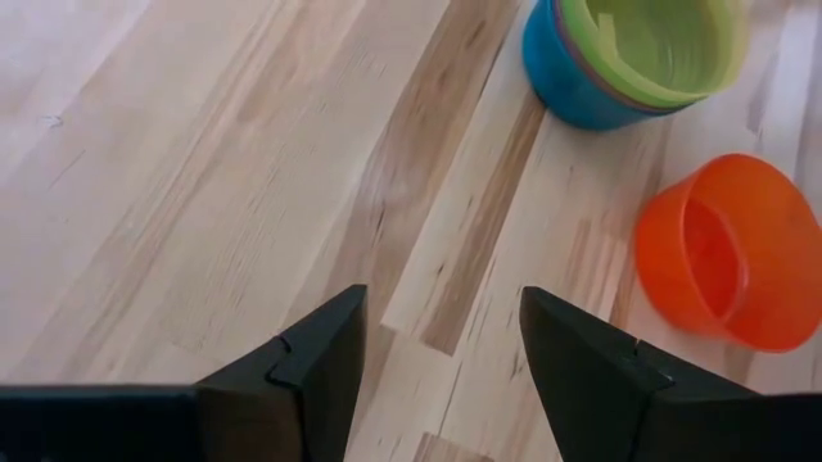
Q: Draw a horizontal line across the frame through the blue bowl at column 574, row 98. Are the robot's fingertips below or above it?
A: Below
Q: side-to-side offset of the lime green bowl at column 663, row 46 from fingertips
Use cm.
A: Right: 14.5 cm
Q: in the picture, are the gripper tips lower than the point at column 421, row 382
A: No
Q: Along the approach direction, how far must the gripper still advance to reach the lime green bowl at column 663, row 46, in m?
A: Around 0.186 m
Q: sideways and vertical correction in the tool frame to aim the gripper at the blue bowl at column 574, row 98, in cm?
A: Right: 8.3 cm, up: 4.8 cm
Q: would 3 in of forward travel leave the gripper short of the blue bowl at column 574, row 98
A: Yes
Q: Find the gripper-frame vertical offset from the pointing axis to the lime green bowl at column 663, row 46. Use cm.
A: Up: 7.8 cm
